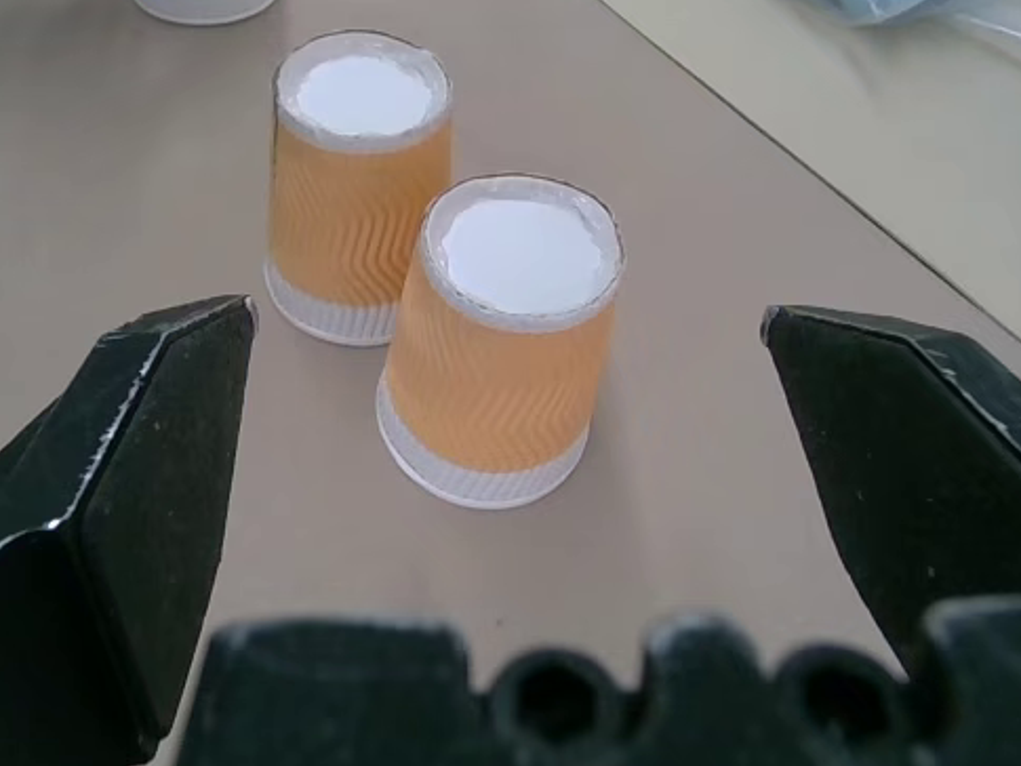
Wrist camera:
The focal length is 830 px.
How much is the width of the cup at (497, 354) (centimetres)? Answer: 6.1 centimetres.
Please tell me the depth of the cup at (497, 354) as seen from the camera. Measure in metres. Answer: 0.218 metres.
